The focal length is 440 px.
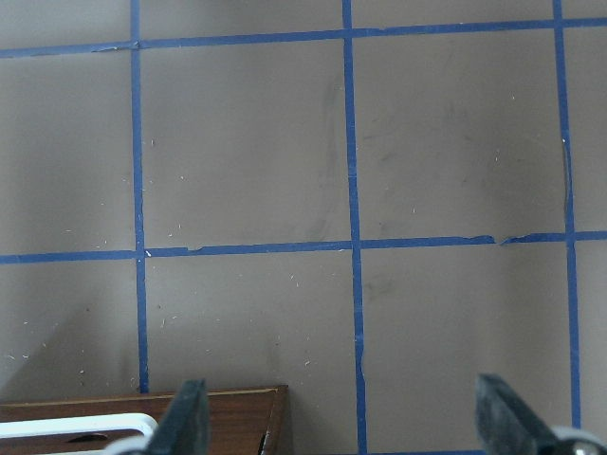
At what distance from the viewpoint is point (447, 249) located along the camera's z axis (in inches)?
19.35

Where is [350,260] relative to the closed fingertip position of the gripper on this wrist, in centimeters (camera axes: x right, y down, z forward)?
(3.9, -2.3, 33.4)

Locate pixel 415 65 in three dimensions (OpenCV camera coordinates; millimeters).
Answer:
(125, -183, 494)

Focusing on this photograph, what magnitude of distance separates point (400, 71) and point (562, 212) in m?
0.24

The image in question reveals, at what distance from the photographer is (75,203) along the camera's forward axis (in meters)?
0.50

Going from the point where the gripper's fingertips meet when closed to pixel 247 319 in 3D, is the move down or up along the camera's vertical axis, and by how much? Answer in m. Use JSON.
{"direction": "down", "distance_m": 0.045}

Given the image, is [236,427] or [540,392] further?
[540,392]

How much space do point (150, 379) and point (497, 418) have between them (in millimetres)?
451

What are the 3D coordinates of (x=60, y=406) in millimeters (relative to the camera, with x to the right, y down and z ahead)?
(-271, 197, 486)

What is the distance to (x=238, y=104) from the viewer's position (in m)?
0.50

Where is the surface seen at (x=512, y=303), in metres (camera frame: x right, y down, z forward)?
(0.231, 0.083, 0.489)

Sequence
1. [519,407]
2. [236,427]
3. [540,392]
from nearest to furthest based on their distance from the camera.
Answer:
1. [519,407]
2. [236,427]
3. [540,392]

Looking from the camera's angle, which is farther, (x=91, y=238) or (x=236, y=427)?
(x=91, y=238)

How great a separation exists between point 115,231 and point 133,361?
0.15 metres

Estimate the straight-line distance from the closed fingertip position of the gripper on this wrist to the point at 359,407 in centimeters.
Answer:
36.4

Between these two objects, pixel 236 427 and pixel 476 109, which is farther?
pixel 476 109

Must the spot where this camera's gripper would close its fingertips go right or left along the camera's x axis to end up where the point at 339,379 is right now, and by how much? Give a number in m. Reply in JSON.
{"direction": "right", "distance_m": 0.026}

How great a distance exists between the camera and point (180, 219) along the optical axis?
49.9 cm

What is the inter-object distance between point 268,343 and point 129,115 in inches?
11.97

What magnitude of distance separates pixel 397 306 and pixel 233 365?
0.20m

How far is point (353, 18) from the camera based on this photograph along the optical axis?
1.626 feet

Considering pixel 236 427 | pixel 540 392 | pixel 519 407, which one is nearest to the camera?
pixel 519 407

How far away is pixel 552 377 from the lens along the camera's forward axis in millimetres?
487

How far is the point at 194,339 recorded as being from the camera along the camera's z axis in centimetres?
49.8

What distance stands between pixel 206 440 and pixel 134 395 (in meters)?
0.40

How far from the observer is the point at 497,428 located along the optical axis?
12.8cm

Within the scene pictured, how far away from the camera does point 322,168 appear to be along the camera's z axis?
49.6 cm
